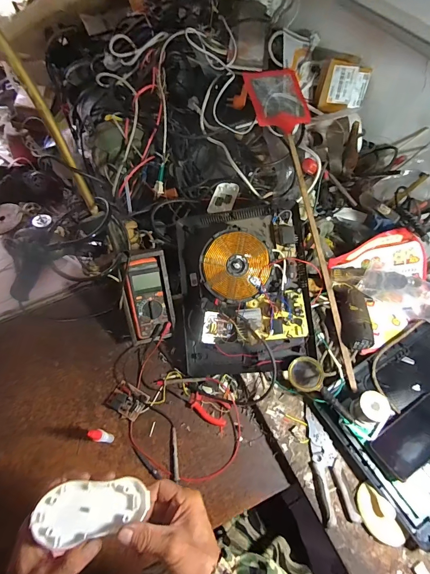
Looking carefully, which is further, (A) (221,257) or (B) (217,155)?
(B) (217,155)

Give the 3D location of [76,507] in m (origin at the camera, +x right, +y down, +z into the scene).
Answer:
(-0.156, 0.248, 0.358)

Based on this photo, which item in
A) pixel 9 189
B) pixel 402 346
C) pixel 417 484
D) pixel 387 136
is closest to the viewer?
pixel 417 484

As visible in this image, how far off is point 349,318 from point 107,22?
1340 mm

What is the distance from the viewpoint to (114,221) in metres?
0.617

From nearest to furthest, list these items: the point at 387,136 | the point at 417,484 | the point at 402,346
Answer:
1. the point at 417,484
2. the point at 402,346
3. the point at 387,136

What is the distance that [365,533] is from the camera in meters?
0.554

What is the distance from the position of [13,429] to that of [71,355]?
180mm

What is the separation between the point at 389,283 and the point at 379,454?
35.8 centimetres

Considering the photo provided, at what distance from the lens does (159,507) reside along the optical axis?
398 millimetres

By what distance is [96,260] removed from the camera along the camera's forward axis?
0.718 m

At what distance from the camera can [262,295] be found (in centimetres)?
69.3

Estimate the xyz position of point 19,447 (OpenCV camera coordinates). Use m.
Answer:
(-0.399, 0.327, 0.649)

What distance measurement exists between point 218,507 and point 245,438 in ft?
0.431

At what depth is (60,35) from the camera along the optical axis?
1.183 meters

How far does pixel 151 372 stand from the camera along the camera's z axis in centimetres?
72.1

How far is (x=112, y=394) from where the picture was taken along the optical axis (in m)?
0.704

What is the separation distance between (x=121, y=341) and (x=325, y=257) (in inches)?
20.25

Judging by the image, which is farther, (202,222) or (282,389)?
(202,222)

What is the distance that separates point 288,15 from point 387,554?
1.245m

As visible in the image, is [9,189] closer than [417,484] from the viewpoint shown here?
No

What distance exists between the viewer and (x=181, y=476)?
2.057 feet

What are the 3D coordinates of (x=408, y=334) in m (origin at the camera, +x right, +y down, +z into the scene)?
(0.409, 0.100, 0.674)
